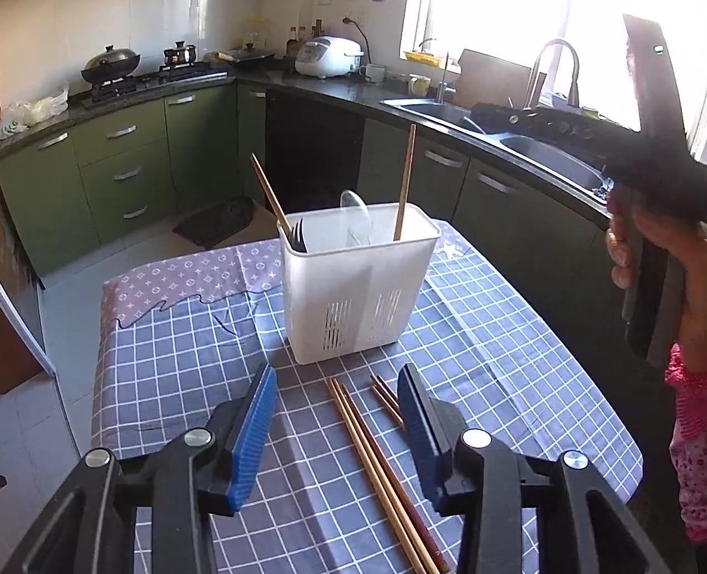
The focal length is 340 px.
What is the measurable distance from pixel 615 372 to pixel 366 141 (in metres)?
1.100

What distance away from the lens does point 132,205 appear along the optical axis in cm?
144.4

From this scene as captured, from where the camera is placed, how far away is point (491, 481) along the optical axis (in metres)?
0.063

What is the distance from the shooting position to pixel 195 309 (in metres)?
0.413

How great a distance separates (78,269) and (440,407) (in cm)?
194.1

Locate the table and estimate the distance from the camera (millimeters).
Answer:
(534, 371), 403 millimeters

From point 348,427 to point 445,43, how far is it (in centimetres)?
169.0

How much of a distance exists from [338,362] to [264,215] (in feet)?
5.435

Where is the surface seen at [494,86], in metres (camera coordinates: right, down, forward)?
(0.586, -0.816, 1.144)

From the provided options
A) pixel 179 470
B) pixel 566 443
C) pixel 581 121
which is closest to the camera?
pixel 179 470

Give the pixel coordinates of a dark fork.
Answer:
[298, 238]

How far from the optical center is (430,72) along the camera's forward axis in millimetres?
1357

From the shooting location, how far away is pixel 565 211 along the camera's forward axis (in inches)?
29.00

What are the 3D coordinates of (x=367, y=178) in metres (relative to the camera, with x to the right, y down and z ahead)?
(0.054, -0.391, 1.195)

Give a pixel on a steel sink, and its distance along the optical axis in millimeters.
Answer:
[532, 146], 1063 millimeters

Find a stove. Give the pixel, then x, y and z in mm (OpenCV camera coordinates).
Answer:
(146, 81), at (-1057, -1083, 1304)

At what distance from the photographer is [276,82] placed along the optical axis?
51.00 inches

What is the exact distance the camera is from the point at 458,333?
43.4 centimetres

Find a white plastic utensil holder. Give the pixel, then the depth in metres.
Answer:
(359, 287), 0.314 metres

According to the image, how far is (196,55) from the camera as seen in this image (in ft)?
4.705

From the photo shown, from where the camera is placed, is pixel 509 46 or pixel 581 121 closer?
pixel 581 121

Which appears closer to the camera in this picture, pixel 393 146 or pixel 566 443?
pixel 566 443
